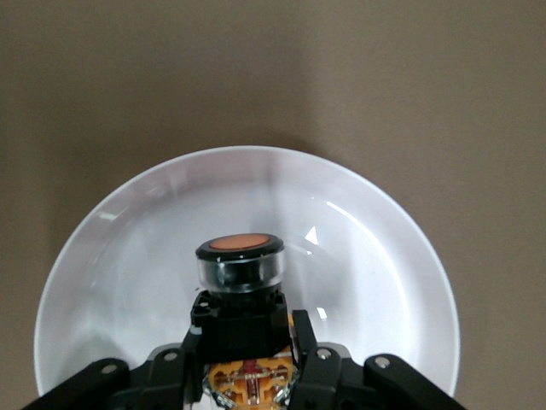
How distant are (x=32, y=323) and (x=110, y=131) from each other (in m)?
0.101

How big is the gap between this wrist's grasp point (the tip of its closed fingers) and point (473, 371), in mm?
116

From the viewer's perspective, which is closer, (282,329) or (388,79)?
(282,329)

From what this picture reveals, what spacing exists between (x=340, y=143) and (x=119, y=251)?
11.3 centimetres

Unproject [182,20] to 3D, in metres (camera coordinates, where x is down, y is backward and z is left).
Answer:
(-0.083, -0.146, 0.042)

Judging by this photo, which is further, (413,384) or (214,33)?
(214,33)

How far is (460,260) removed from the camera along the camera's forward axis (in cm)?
16.2

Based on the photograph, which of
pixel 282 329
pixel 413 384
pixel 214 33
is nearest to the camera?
pixel 413 384

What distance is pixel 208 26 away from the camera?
0.482ft

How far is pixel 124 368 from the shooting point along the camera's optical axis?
0.108m

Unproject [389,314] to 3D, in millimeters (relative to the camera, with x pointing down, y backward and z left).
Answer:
(52, -157, -55)

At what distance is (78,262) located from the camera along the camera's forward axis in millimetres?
147

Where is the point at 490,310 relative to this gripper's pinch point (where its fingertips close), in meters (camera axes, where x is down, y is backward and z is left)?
(-0.007, -0.001, -0.119)

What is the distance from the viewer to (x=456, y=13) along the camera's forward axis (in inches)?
5.88

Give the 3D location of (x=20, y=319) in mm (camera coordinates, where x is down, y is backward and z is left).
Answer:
(55, -159, 123)

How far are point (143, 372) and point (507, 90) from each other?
19.5 cm

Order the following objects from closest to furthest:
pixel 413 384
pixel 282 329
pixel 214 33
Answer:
1. pixel 413 384
2. pixel 282 329
3. pixel 214 33

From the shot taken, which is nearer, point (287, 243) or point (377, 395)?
point (377, 395)

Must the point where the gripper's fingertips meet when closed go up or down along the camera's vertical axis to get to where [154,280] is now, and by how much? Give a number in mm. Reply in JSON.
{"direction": "up", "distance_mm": 25}

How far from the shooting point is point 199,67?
0.149 meters

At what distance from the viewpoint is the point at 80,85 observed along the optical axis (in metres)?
0.148

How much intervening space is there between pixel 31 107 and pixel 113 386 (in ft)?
0.415

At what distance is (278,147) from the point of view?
6.04 inches

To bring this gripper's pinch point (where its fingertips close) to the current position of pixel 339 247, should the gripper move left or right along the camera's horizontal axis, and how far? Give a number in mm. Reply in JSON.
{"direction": "right", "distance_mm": 40}

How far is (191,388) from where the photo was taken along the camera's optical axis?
11.7cm

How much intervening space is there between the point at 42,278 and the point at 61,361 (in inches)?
1.56

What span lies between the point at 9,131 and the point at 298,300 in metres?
0.154
